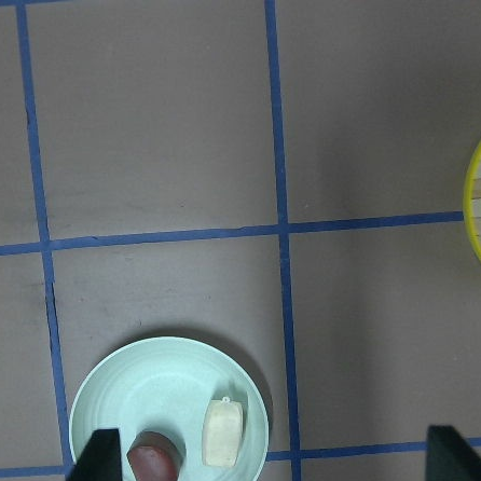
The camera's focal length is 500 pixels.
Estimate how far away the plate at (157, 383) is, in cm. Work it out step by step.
Real size ≈ 19.8 cm
Opposite edges: (69, 427), (268, 427)
Apparent size = 268 − 69 = 199 px
Depth = focal length × real size / apparent size = 500 × 19.8 / 199 = 49.7 cm
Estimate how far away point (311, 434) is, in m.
0.53
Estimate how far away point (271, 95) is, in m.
0.49
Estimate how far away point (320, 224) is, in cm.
50.3
